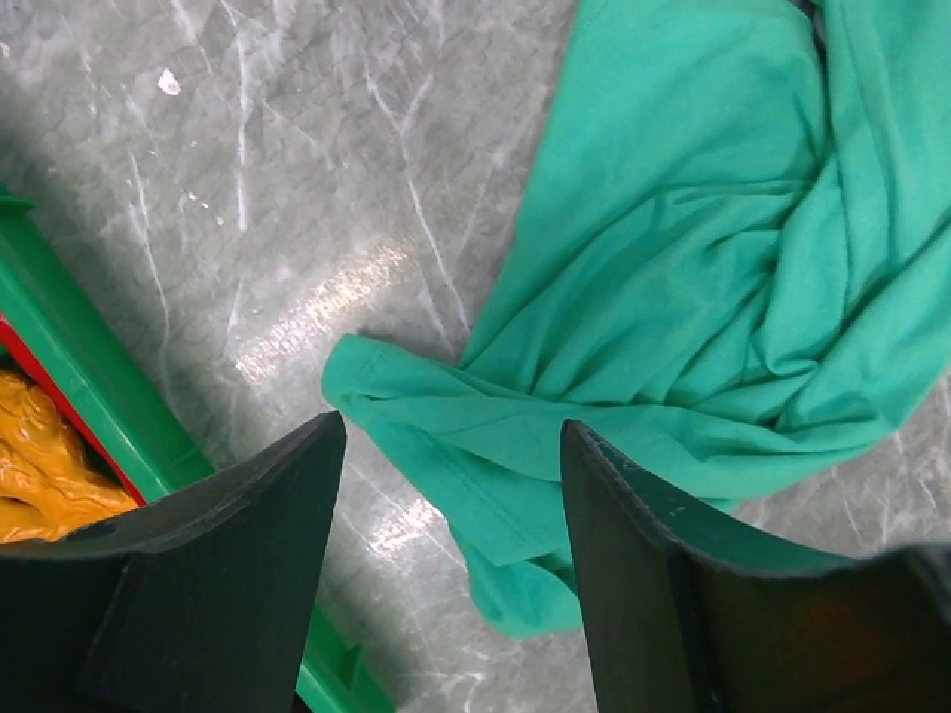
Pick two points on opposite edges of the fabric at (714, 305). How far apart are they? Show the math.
True span ≈ 19.7 cm
Edge pixels: (558, 89), (831, 466)
Span in pixels = sqrt((831 - 558)^2 + (466 - 89)^2) = 465 px
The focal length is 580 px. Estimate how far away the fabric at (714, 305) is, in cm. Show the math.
Depth = focal length * true span / span in pixels = 580 * 19.7 / 465 = 24.6 cm
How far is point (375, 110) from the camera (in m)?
0.257
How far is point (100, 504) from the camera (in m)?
0.252
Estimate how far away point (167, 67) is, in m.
0.249
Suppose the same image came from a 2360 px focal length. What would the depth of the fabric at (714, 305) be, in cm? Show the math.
Depth = focal length * true span / span in pixels = 2360 * 19.7 / 465 = 100.0 cm
